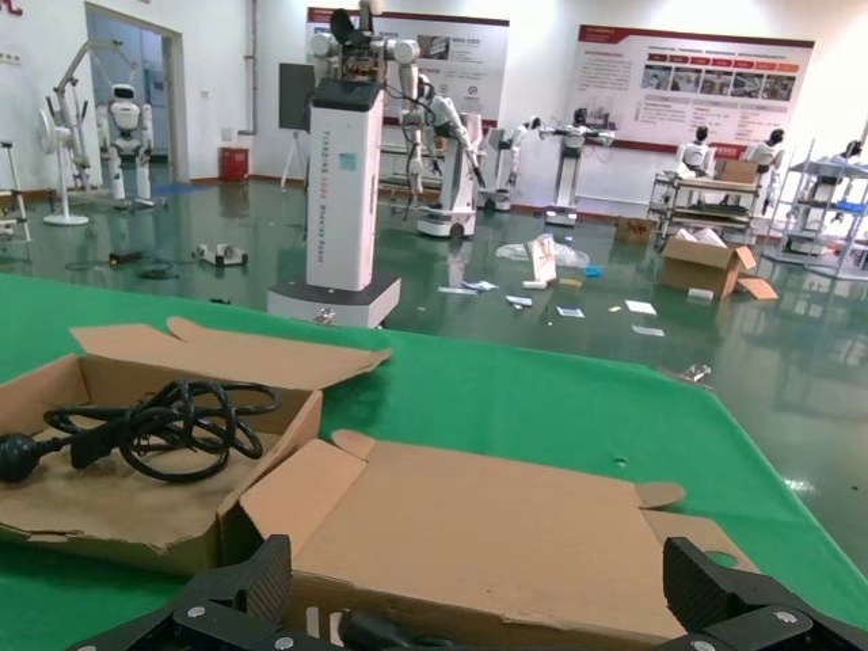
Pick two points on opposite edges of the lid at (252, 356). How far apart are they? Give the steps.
Actual span ≈ 31.2 cm
Edges: (74, 328), (360, 373)
Span in the image = √((360 − 74)² + (373 − 328)²) = 290 px
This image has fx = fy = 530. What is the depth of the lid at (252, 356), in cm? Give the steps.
Depth = focal length × actual span ÷ span in the image = 530 × 31.2 ÷ 290 = 57.0 cm
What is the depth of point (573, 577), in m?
0.32
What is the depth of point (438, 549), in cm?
33.0
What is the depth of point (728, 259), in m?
4.32
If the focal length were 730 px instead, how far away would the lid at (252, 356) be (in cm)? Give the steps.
Depth = focal length × actual span ÷ span in the image = 730 × 31.2 ÷ 290 = 78.5 cm
